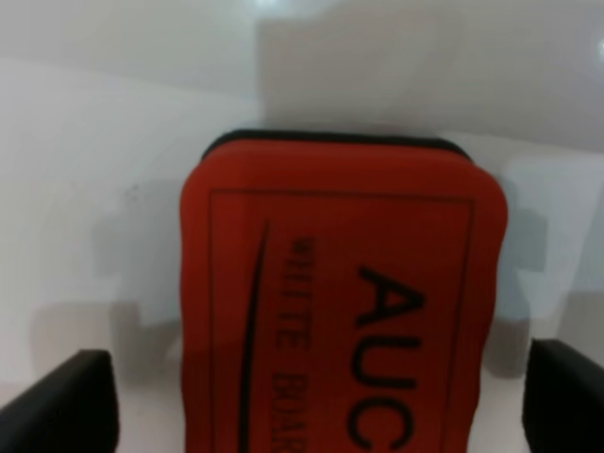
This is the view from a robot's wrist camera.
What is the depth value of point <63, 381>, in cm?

10.2

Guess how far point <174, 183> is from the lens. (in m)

0.125

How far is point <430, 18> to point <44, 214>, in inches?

3.6

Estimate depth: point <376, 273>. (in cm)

10.8

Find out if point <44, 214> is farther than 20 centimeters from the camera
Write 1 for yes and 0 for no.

0

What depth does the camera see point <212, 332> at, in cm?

11.1

